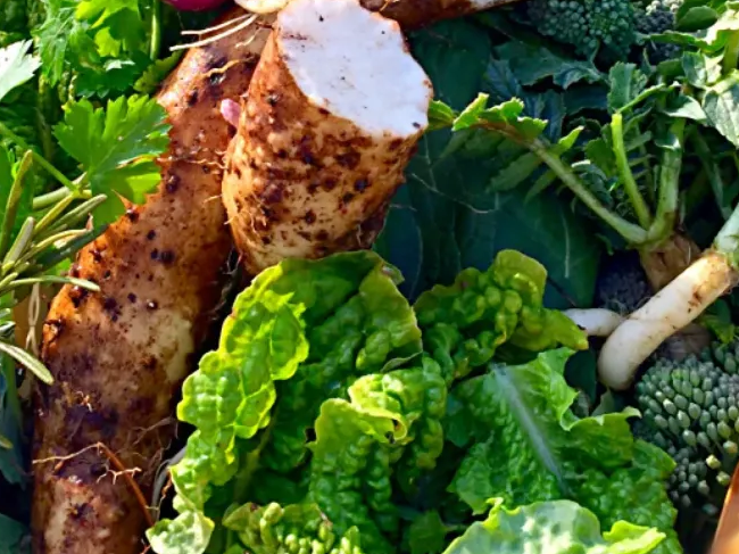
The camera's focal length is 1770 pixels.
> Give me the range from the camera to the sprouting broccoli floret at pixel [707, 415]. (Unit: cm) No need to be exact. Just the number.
69
